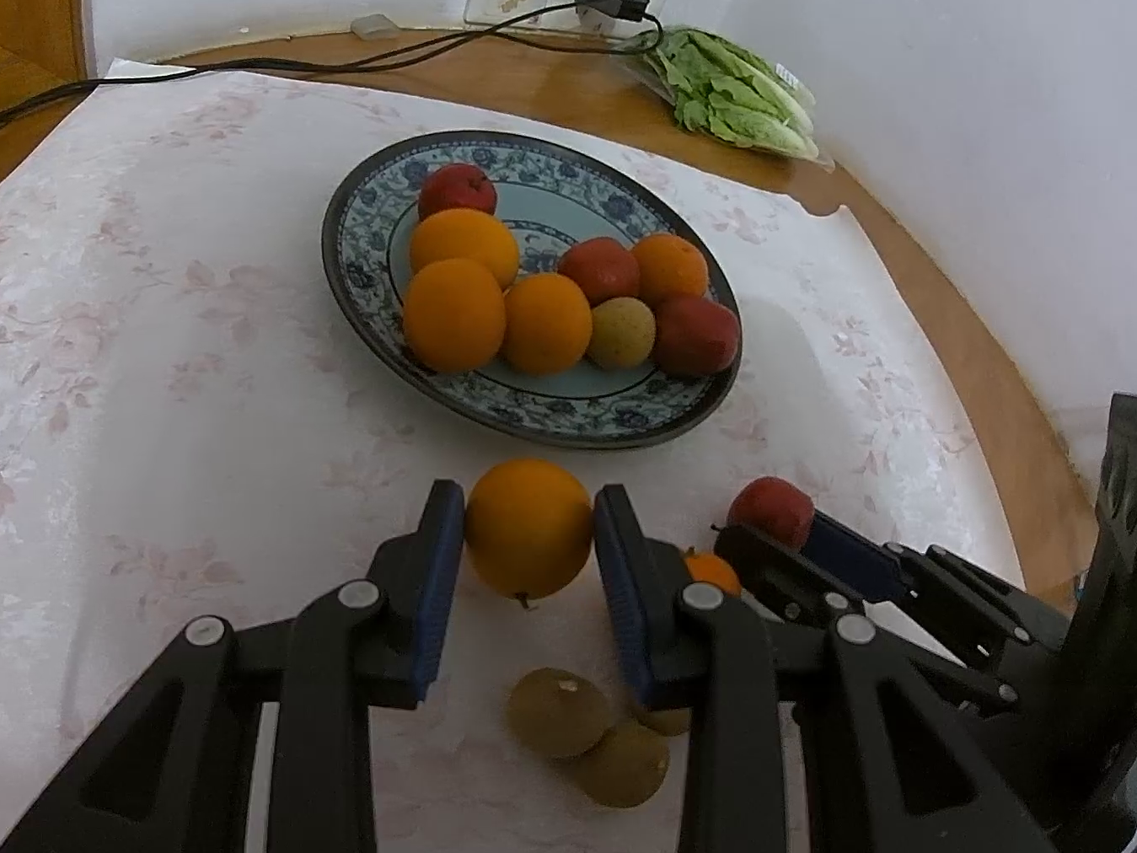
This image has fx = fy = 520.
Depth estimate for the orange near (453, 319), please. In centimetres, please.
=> About 14.6 centimeters
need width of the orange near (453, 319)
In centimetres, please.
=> About 3.0 centimeters
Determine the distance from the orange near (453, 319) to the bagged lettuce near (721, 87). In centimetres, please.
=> About 39.3 centimeters
